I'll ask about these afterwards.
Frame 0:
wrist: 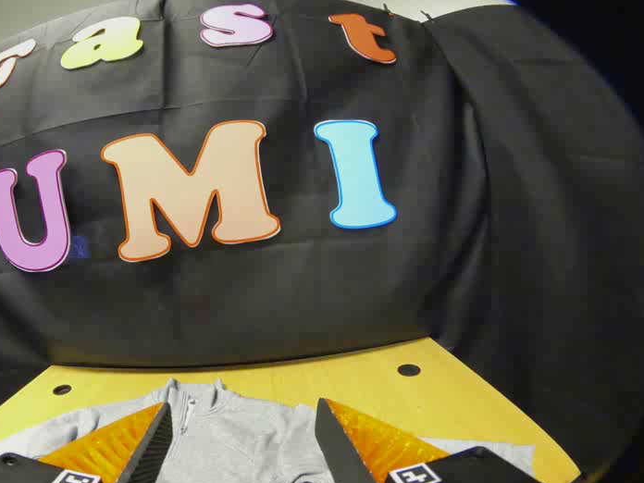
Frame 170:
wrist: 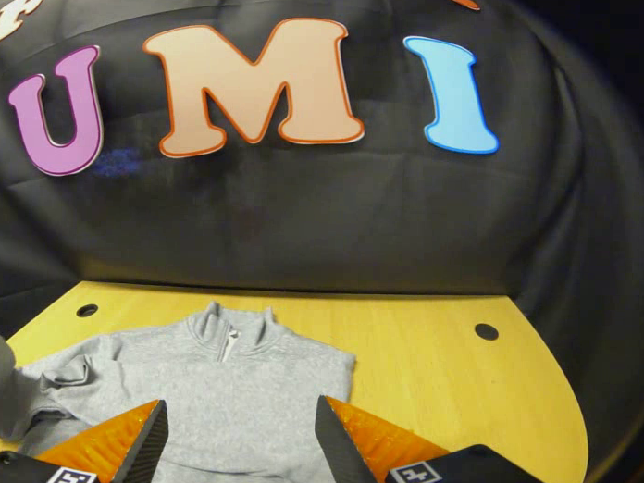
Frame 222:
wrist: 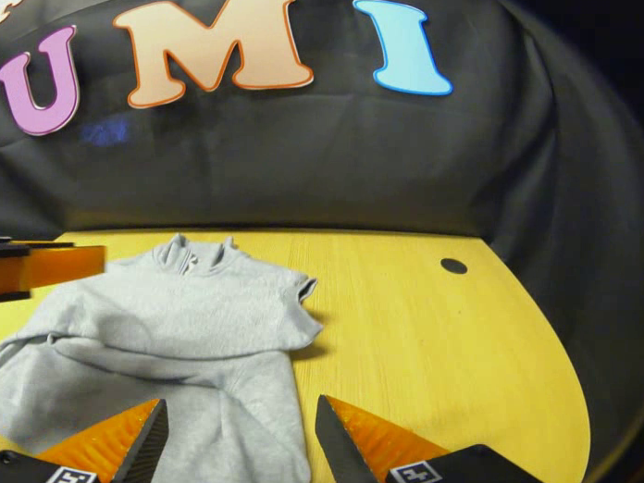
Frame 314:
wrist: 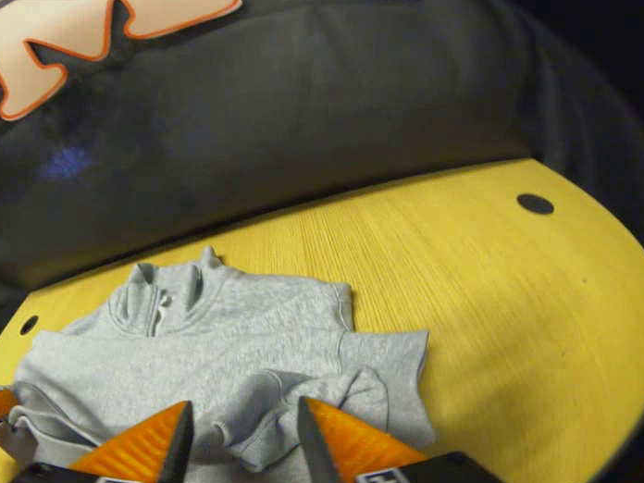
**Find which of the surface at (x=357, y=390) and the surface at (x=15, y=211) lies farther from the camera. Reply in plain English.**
Measured from the camera, the farther of the surface at (x=357, y=390) and the surface at (x=15, y=211) is the surface at (x=15, y=211).

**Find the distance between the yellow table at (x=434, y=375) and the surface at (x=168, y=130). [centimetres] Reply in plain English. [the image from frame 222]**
The distance separating the yellow table at (x=434, y=375) and the surface at (x=168, y=130) is roughly 62.7 centimetres.

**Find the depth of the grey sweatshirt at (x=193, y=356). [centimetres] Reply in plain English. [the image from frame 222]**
Looking through the camera, the grey sweatshirt at (x=193, y=356) is about 26.7 centimetres away.

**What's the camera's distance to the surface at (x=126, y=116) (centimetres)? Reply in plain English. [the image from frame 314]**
The camera's distance to the surface at (x=126, y=116) comes out to 28.5 centimetres.

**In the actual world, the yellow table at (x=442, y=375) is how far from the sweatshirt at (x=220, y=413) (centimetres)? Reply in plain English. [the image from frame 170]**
As the crow flies, the yellow table at (x=442, y=375) to the sweatshirt at (x=220, y=413) is 32.3 centimetres.

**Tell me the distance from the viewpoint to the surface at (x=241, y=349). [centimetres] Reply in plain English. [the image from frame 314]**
From the lens, the surface at (x=241, y=349) is about 19.9 centimetres away.

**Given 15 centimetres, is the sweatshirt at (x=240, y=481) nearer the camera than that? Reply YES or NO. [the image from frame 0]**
NO.

